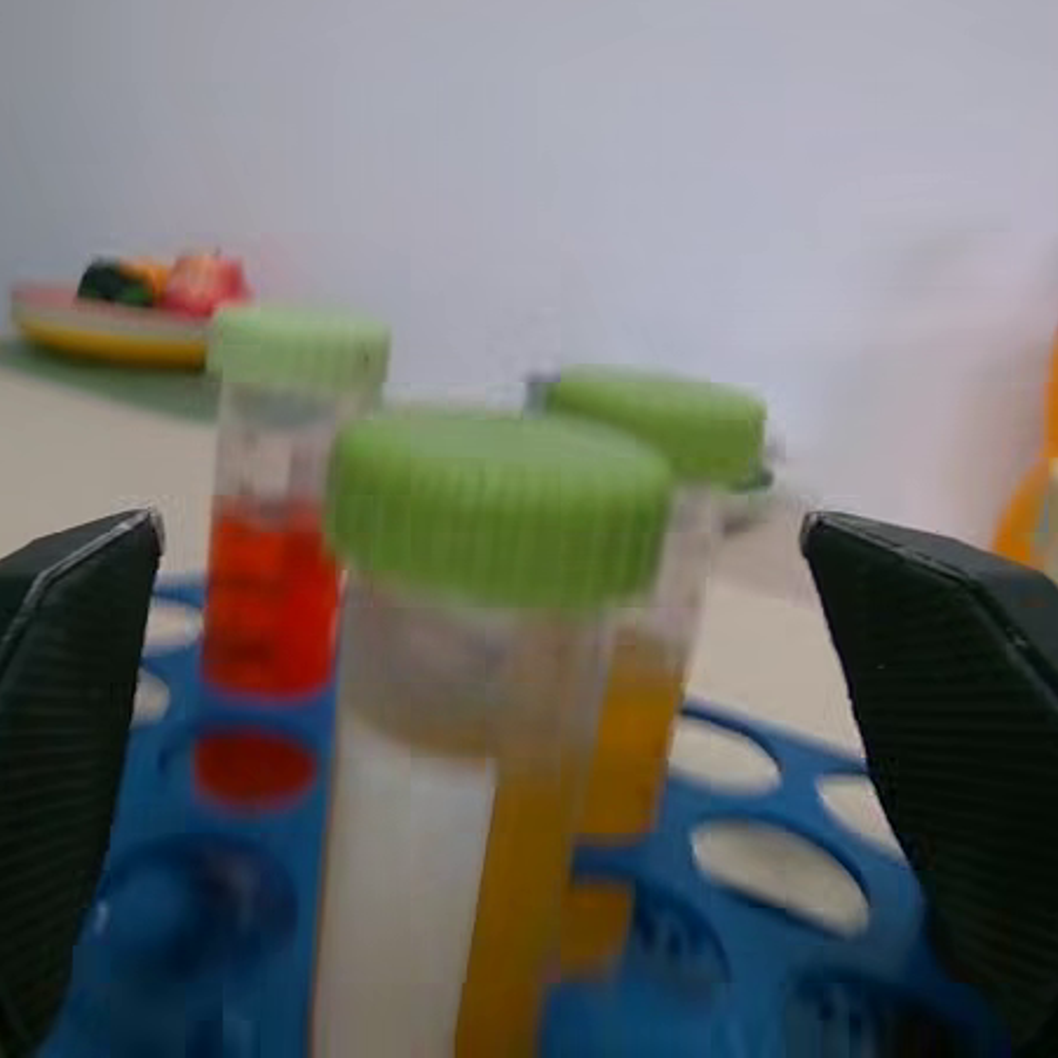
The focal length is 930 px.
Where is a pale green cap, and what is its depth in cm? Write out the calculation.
Pixel: (486, 507)
Opposite edges: (329, 495), (661, 523)
Apparent size = √((661 - 329)² + (523 - 495)²) = 333 px
Real size ≈ 3.1 cm
Depth = focal length × real size / apparent size = 930 × 3.1 / 333 = 8.7 cm
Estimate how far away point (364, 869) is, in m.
0.096
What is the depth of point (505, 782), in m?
0.090
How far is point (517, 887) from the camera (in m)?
0.095
